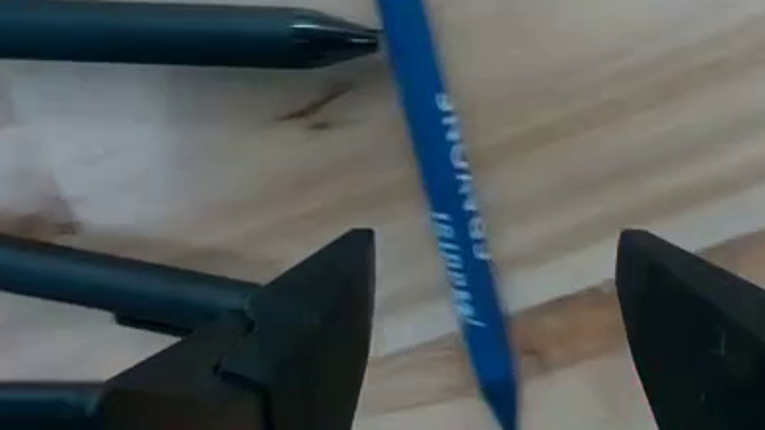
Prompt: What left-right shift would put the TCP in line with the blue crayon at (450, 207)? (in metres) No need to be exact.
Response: Left by 0.01 m

